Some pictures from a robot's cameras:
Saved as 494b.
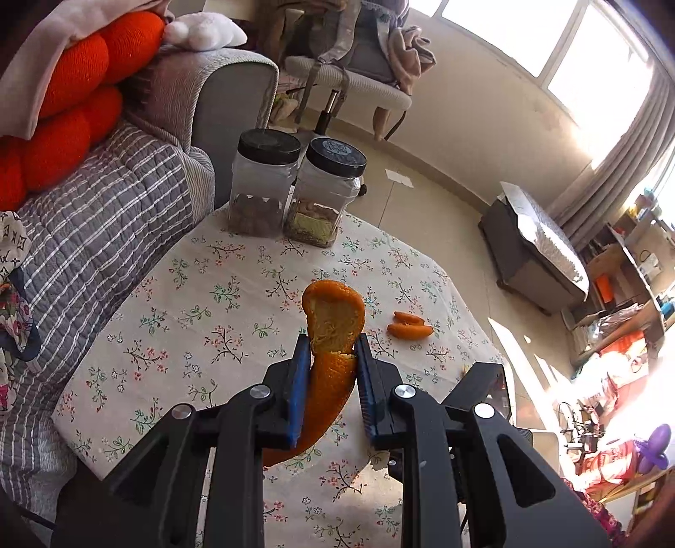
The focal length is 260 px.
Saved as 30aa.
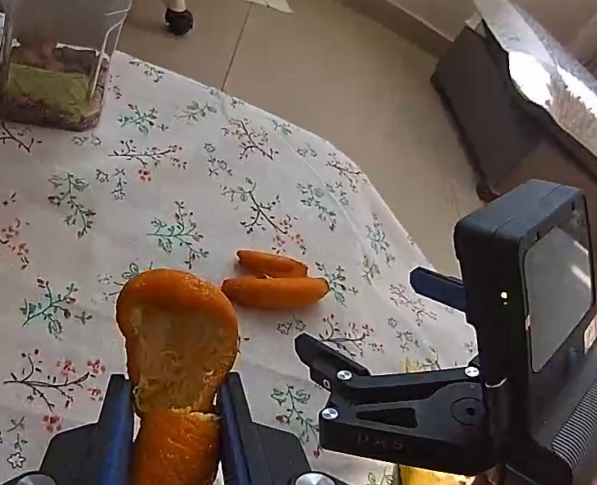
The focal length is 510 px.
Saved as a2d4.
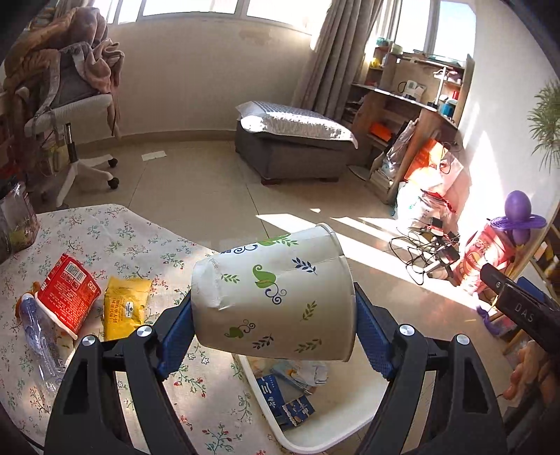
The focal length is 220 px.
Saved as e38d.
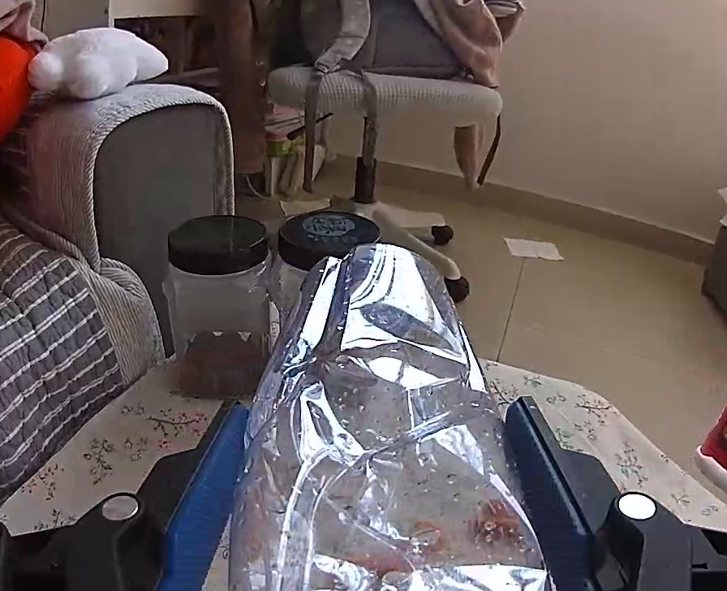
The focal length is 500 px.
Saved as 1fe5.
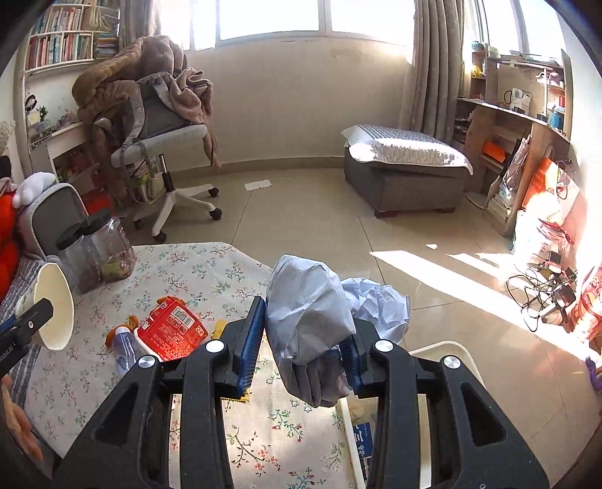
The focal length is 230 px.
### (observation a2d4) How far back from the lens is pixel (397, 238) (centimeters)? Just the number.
99.4

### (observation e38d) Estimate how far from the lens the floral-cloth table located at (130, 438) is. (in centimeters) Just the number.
40.6

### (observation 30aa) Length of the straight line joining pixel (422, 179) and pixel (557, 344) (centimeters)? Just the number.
98.3

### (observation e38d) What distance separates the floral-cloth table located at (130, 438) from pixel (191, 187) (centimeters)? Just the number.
28.1

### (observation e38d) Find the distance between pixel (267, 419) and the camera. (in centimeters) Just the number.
10.7

